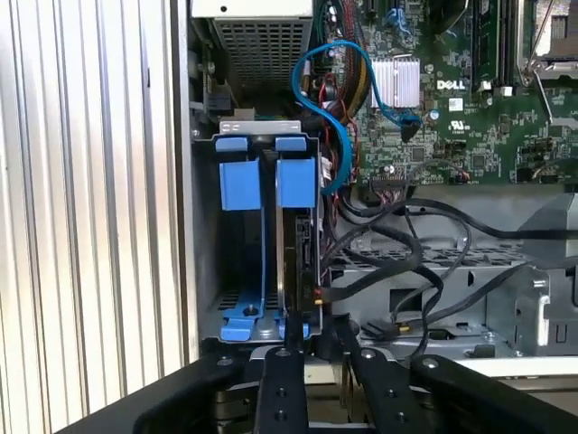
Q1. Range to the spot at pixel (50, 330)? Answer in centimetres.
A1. I'd estimate 35 cm.

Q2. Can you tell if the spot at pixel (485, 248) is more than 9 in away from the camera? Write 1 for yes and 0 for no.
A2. 1

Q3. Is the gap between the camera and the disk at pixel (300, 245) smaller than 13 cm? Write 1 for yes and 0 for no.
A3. 0

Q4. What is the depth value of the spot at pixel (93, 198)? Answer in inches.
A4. Estimated at 14 in.

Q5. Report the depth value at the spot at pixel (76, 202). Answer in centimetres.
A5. I'd say 34 cm.

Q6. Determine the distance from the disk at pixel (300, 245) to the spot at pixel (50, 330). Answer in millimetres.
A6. Around 297 mm.

